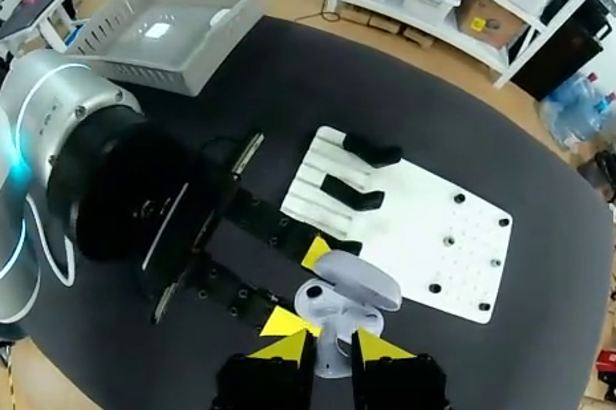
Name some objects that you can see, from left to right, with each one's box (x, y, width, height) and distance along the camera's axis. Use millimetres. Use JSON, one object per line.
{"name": "white plastic board", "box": [281, 126, 233, 198], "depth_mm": 329}
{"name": "cardboard box", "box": [337, 4, 35, 21], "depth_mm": 1314}
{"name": "cardboard box", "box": [368, 15, 34, 19], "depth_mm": 1322}
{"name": "cardboard box", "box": [402, 27, 33, 21], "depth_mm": 1337}

